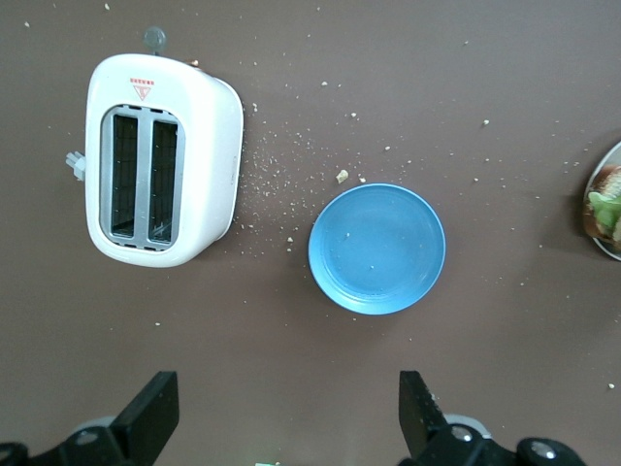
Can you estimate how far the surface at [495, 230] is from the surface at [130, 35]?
My estimate is 58.2 cm.

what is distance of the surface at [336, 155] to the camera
Depth: 53.5 cm.

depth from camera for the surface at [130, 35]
That's 50.4 cm.

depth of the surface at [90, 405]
Looks like 65.1 cm.

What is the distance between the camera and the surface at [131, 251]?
Roughly 40.7 cm.

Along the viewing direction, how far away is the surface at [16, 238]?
57.7 cm from the camera.

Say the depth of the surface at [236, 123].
I'd say 48.5 cm.

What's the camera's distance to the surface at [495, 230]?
Roughly 55.5 cm.

